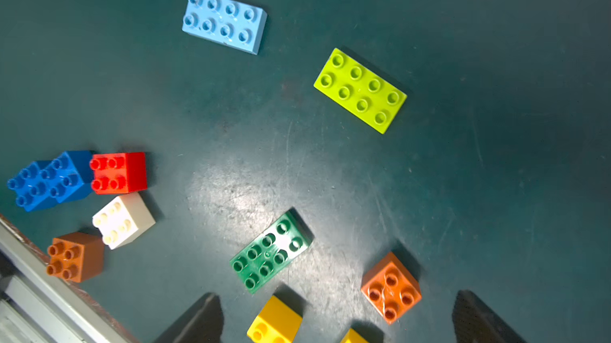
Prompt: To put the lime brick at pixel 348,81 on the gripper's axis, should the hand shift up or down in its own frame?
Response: up

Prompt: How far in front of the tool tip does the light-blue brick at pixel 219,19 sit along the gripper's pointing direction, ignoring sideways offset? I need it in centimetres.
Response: 17.9 cm

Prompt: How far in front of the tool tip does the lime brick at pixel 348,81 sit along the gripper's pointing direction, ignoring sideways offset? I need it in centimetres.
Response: 14.4 cm

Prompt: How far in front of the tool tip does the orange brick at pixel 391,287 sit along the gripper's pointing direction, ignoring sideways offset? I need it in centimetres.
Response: 7.3 cm

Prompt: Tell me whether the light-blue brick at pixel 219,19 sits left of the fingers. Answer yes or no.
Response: yes

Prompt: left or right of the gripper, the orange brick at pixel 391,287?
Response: right

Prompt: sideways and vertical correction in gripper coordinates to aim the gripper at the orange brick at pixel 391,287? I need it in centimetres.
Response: right by 4.2 cm, down by 7.6 cm

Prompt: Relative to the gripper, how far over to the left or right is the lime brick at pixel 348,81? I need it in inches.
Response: right by 0.5 in

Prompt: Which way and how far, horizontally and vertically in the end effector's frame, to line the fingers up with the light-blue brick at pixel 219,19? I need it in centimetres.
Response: left by 9.2 cm, up by 8.3 cm

